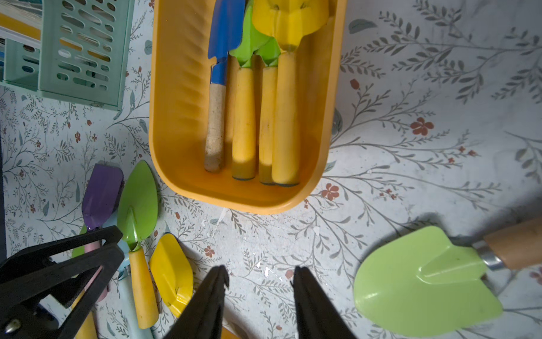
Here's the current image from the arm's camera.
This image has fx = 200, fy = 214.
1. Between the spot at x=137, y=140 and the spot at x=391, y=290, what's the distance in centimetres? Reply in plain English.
Straight-line distance, the spot at x=137, y=140 to the spot at x=391, y=290: 34.8 cm.
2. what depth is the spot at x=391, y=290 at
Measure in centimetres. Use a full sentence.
From the viewpoint of this photo, the spot at x=391, y=290 is 18.8 cm away.
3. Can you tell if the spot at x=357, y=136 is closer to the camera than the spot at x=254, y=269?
Yes
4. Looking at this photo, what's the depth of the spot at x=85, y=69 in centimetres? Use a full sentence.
The distance from the camera to the spot at x=85, y=69 is 23.5 cm.
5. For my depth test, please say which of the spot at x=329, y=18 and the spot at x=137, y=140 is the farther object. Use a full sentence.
Ranking the spot at x=329, y=18 and the spot at x=137, y=140 by depth, the farther comes out as the spot at x=137, y=140.
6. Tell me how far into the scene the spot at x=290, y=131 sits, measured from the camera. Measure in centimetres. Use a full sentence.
The spot at x=290, y=131 lies at roughly 16.2 cm from the camera.
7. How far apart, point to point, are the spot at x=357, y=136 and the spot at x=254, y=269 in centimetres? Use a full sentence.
The 3D distance between the spot at x=357, y=136 and the spot at x=254, y=269 comes to 17.6 cm.
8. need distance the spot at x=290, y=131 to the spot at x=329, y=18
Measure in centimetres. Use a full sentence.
The spot at x=329, y=18 lies at a distance from the spot at x=290, y=131 of about 10.0 cm.
